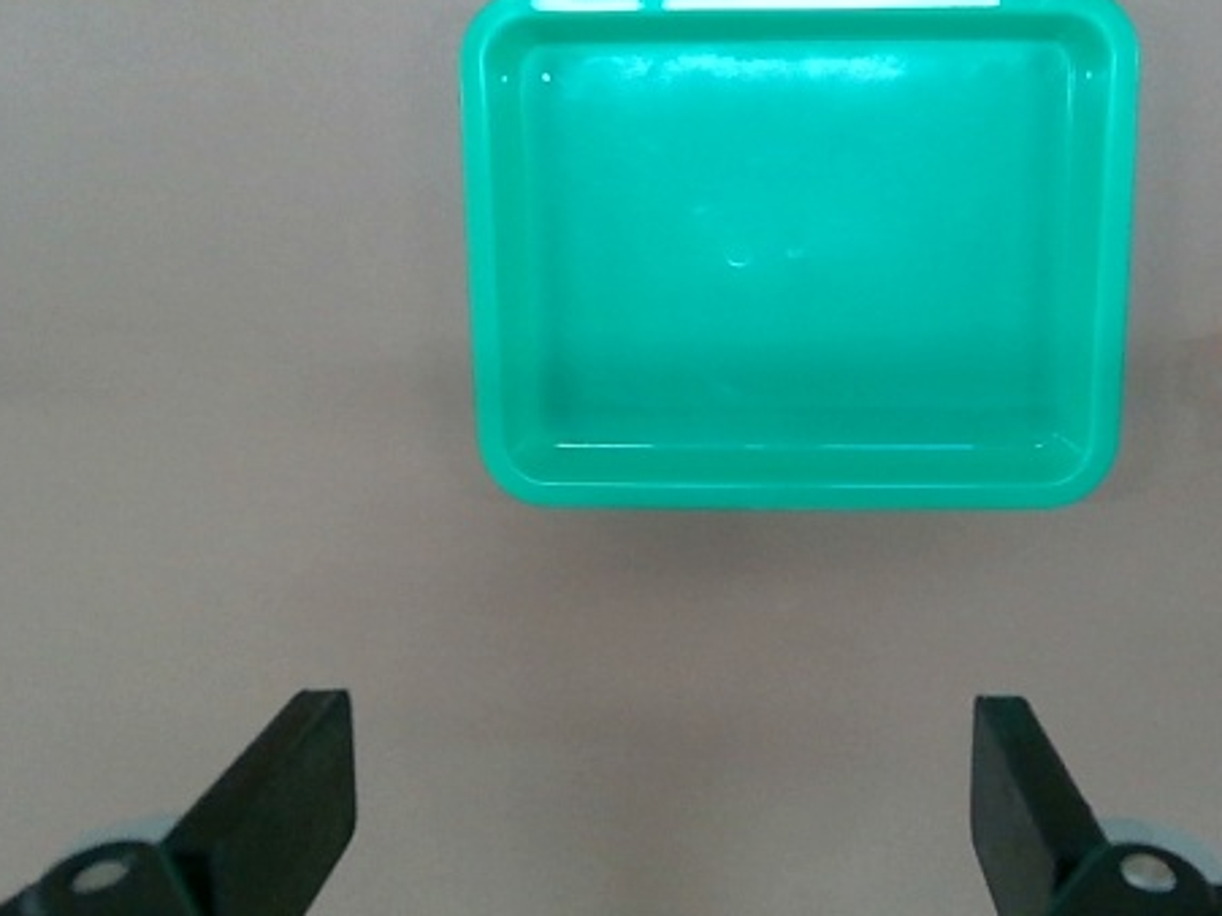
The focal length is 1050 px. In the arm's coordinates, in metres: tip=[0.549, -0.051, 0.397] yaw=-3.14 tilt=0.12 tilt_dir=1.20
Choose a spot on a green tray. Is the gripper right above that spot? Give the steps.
Green tray: pixel (806, 234)
Where the gripper would land: (743, 291)
Gap right in the picture ≈ 0.033 m
Gap up in the picture ≈ 0.029 m
Picture right, in the arm's axes = (cos(yaw), sin(yaw)) = (cos(-3.14), sin(-3.14)) = (-1.000, -0.002)
Picture up, in the arm's axes = (-sin(yaw), cos(yaw)) = (0.002, -1.000)
Move = gap right × picture right + gap up × picture up = 0.033 × (-1.000, -0.002) + 0.029 × (0.002, -1.000) = (-0.033, -0.029) m
Target = tip + move = (0.549, -0.051) + (-0.033, -0.029) = (0.516, -0.080) m
Distance to move = √((-0.033)² + (-0.029)²) = 0.044 m
Lined up (within 0.02 m)? 0.044 ≥ 0.02, so no
